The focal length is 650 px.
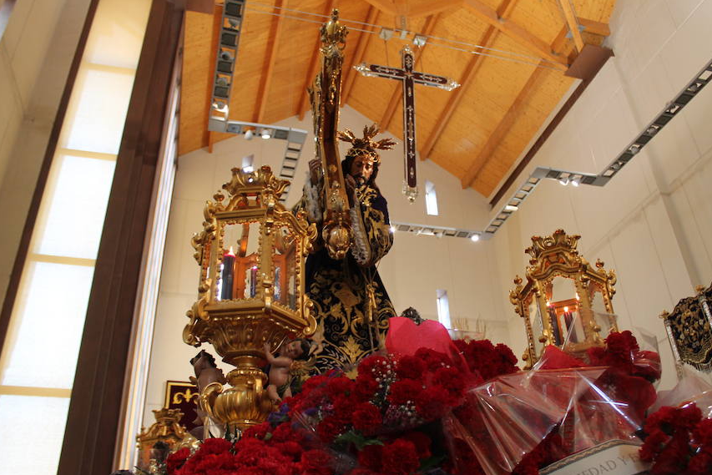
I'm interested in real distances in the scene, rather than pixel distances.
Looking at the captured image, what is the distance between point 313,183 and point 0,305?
137cm

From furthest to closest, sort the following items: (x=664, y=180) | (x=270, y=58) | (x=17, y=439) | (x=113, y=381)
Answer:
(x=270, y=58) > (x=664, y=180) > (x=113, y=381) > (x=17, y=439)

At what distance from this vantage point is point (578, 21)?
25.0 feet

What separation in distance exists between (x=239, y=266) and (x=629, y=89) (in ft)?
22.5

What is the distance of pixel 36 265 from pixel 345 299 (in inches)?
56.3

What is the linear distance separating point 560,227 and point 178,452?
323 inches

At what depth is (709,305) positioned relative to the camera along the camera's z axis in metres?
5.05

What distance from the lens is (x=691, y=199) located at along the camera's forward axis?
258 inches

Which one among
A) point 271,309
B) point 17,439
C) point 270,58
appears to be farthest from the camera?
point 270,58

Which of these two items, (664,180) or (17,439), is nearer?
(17,439)

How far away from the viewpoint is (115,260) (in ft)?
11.1

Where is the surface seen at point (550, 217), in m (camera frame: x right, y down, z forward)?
(2.81, -0.29, 9.35)

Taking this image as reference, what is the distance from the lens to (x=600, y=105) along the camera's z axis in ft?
26.9

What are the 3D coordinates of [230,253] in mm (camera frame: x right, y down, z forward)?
(-405, 51, 2098)

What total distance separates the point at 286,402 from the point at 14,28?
214 cm

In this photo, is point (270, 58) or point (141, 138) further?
point (270, 58)

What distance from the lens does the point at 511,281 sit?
10.2 metres

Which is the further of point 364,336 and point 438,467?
point 364,336

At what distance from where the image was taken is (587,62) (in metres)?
8.28

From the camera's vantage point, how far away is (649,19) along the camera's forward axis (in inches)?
286

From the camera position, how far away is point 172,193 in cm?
939

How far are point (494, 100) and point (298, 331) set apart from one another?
8.44 metres

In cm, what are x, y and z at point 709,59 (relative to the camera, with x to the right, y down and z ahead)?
(320, -161, 586)
